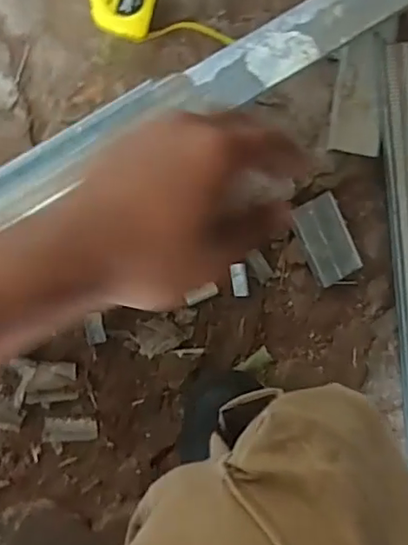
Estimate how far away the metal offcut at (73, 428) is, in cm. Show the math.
Edges: (43, 430), (98, 430)
Physical size ≈ 5.7 cm
Apparent size = 98 − 43 = 55 px
Focal length ≈ 540 px
Distance = focal length × physical size / apparent size = 540 × 5.7 / 55 = 56.0 cm
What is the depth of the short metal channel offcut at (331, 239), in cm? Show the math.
Edges: (309, 200), (343, 281)
Physical size ≈ 9.1 cm
Apparent size = √((343 − 309)² + (281 − 200)²) = 88 px
Distance = focal length × physical size / apparent size = 540 × 9.1 / 88 = 55.8 cm
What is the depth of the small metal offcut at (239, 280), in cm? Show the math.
Edges: (237, 263), (241, 298)
Physical size ≈ 3.7 cm
Apparent size = √((241 − 237)² + (298 − 263)²) = 35 px
Distance = focal length × physical size / apparent size = 540 × 3.7 / 35 = 57.1 cm
